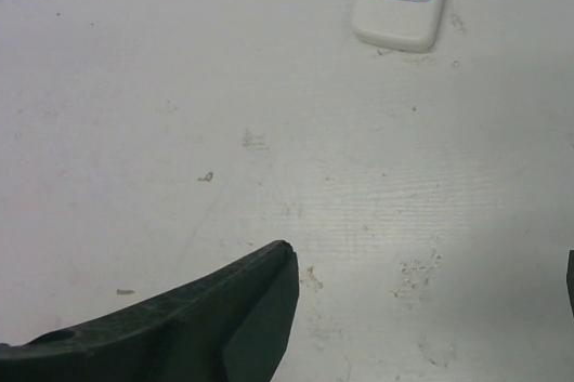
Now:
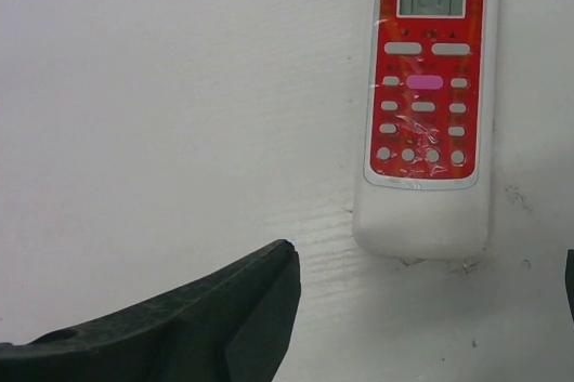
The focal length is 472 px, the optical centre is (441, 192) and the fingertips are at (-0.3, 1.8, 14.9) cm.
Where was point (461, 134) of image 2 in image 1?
out of view
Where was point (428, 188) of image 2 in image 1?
out of view
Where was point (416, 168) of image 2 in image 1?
out of view
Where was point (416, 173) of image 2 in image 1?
out of view
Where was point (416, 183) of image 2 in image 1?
out of view
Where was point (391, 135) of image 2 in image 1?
out of view
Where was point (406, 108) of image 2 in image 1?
out of view
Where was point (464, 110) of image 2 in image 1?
out of view
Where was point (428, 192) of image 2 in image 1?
[400, 1]
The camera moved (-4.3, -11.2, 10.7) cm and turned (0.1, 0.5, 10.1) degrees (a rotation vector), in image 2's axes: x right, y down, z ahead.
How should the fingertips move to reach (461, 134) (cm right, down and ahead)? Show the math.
Match in image 1: out of view, so can't triangulate
Estimated depth ~ 18.1 cm
Right of the camera = (x - centre x) * depth / focal length = (461 - 441) * 18.1 / 472 = 0.8 cm
Down from the camera = (y - centre y) * depth / focal length = (134 - 192) * 18.1 / 472 = -2.2 cm
From the fingertips = (right, down, depth) - fingertips = (0.8, -2.2, 18.1) - (-0.3, 1.8, 14.9) = (1.1, -4.0, 3.2) cm
Between the fingers? no
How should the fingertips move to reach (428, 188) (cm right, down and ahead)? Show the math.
Match in image 1: out of view, so can't triangulate
Estimated depth ~ 18.3 cm
Right of the camera = (x - centre x) * depth / focal length = (428 - 441) * 18.3 / 472 = -0.5 cm
Down from the camera = (y - centre y) * depth / focal length = (188 - 192) * 18.3 / 472 = -0.2 cm
From the fingertips = (right, down, depth) - fingertips = (-0.5, -0.2, 18.3) - (-0.3, 1.8, 14.9) = (-0.2, -2.0, 3.4) cm
Between the fingers? no
